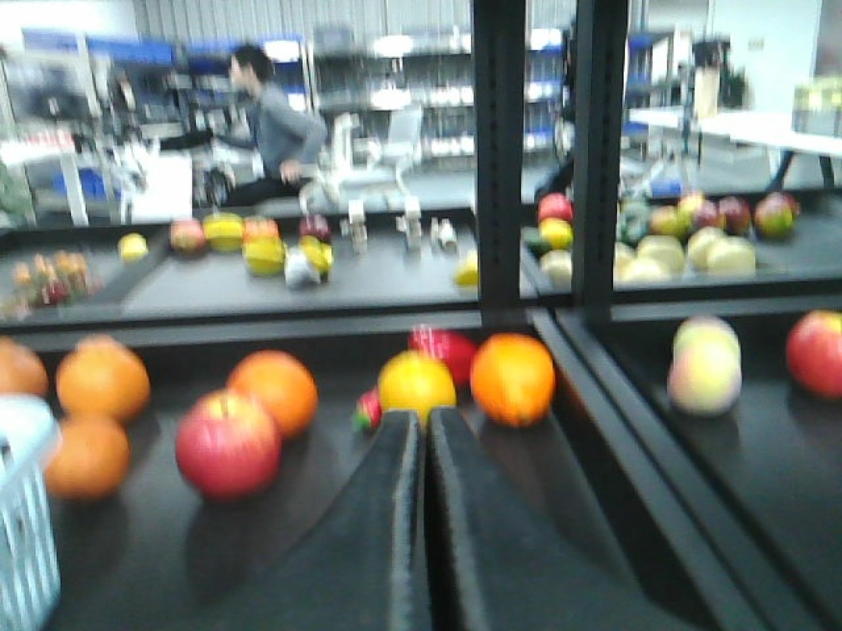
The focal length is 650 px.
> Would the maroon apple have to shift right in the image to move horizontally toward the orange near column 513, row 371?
yes
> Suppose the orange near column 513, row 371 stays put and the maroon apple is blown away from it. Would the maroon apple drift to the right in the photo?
no
